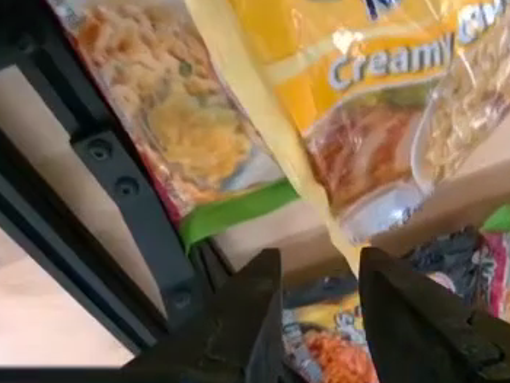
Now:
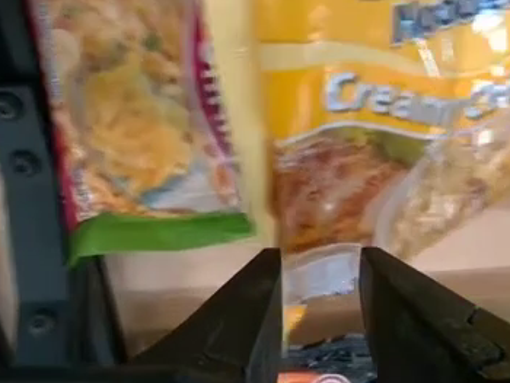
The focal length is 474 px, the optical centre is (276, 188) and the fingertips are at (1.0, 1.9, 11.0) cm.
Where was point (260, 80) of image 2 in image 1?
[273, 93]
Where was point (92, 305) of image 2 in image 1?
[214, 273]
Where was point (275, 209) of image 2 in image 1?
[319, 179]
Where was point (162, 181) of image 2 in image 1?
[233, 168]
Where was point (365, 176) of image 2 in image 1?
[385, 128]
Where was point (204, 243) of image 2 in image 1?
[285, 201]
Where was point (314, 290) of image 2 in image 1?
[373, 228]
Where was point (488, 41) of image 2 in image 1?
out of view
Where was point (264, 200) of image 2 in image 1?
[309, 175]
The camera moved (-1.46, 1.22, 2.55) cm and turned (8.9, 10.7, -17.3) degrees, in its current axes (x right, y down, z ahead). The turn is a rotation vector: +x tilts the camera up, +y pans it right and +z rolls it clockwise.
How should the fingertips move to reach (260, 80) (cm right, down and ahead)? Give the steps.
Match in image 1: (273, 93)
Lens distortion: small
With the camera's turn undone = (273, 93) rotated by (-8.9, -10.7, 17.3) degrees = (203, 156)
Shift in y = 156 - 80 = 76 px
Pixels from centre = 156 - 188 = -32 px
Depth = (focal length * move down - pixels from centre * move ahead) / shift = (474 * 1.22 - (-32) * 2.55) / 76 = (578.28 - (-81.6)) / 76 = 659.88 / 76 = 8.7 cm
Right of the camera = (x - centre x) * depth / focal length = (260 - 276) * 8.7 / 474 = -0.3 cm
Down from the camera = (y - centre y) * depth / focal length = (80 - 188) * 8.7 / 474 = -2.0 cm
Offset = (right, down, depth) - fingertips = (-0.3, -2.0, 8.7) - (1.0, 1.9, 11.0) = (-1.3, -3.9, -2.3) cm
Is that point where the fingertips would close? no
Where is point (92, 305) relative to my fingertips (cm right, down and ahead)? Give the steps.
Match in image 1: (214, 273)
Lens distortion: small
With the camera's turn undone = (214, 273) rotated by (-8.9, -10.7, 17.3) degrees = (81, 318)
Shift in y = 318 - 305 = 13 px
Pixels from centre = 318 - 188 = 130 px
Depth = (focal length * move down - pixels from centre * move ahead) / shift = (474 * 1.22 - 130 * 2.55) / 13 = (578.28 - 331.5) / 13 = 246.78 / 13 = 19.0 cm
Right of the camera = (x - centre x) * depth / focal length = (92 - 276) * 19.0 / 474 = -7.4 cm
Down from the camera = (y - centre y) * depth / focal length = (305 - 188) * 19.0 / 474 = 4.7 cm
Offset = (right, down, depth) - fingertips = (-7.4, 4.7, 19.0) - (1.0, 1.9, 11.0) = (-8.4, 2.8, 8.0) cm
Is that point where the fingertips would close? no
